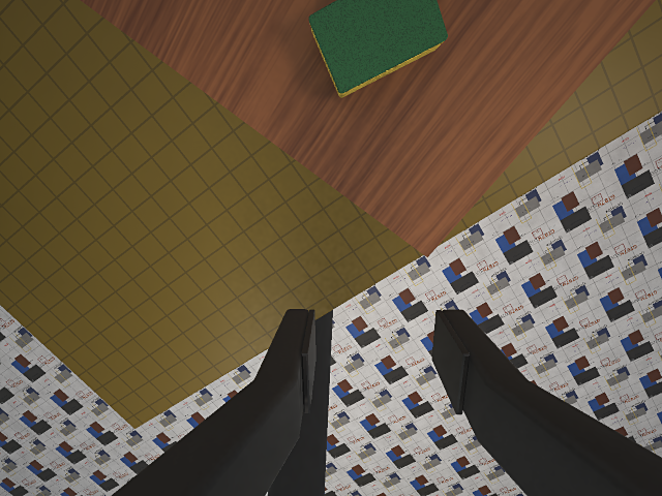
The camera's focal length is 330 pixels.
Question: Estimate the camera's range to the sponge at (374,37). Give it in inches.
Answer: ~9.9 inches.

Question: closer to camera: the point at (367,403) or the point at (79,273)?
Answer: The point at (79,273).

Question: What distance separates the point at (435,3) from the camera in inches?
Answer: ~9.6 inches.

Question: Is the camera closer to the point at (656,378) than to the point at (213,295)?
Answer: No.

